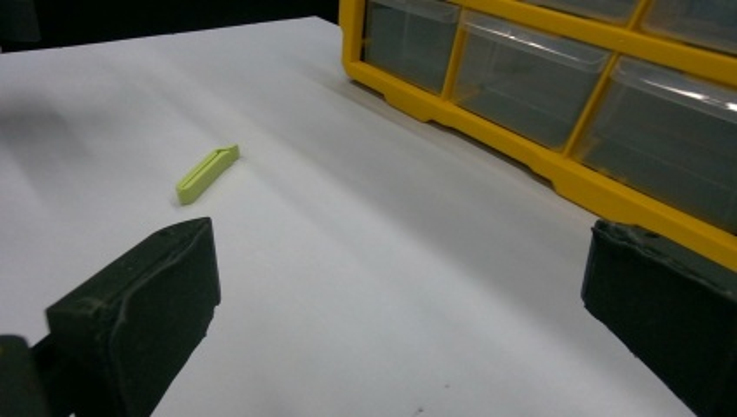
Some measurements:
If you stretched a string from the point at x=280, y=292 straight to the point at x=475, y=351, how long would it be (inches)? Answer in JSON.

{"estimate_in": 4.2}

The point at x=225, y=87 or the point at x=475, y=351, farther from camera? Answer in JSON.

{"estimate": "point at x=225, y=87"}

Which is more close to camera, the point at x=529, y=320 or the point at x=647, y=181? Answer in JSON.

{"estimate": "point at x=529, y=320"}

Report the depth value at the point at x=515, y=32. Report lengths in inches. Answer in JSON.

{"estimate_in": 11.0}

